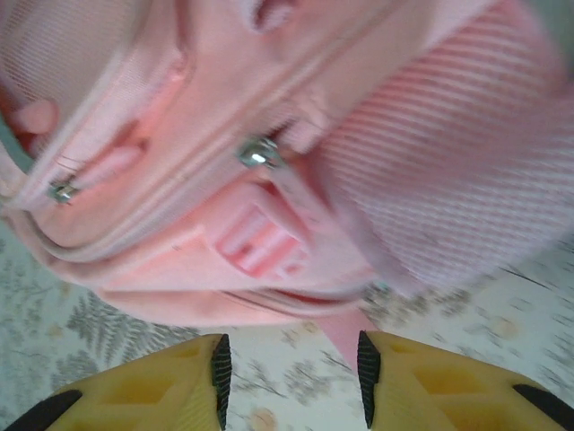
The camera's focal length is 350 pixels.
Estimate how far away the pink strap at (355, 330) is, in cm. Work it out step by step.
Real size ≈ 2.5 cm
Edges: (335, 347), (369, 320)
Size in pixels = √((369 - 335)² + (347 - 320)²) = 43 px
Distance = focal length × real size / size in pixels = 350 × 2.5 / 43 = 20.3 cm
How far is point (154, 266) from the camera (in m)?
0.16
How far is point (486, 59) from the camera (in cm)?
10.3
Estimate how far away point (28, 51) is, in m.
0.15
